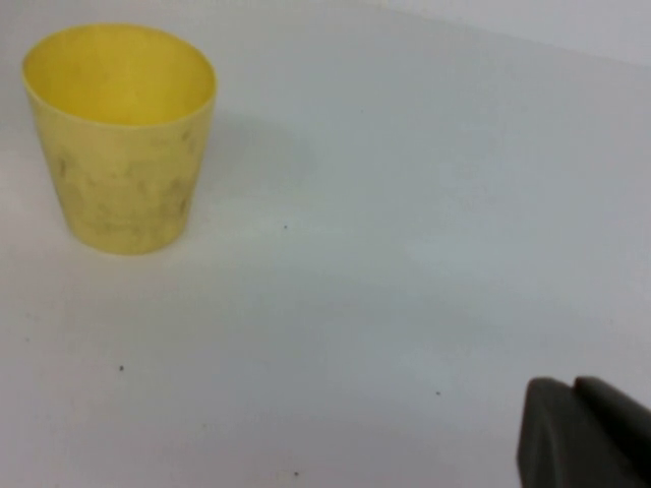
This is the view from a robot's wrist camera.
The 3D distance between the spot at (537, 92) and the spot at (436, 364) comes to thirty centimetres.
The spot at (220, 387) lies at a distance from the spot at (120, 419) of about four centimetres.
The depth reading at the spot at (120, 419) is twenty-five centimetres.
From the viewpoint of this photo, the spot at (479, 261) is thirty-five centimetres away.
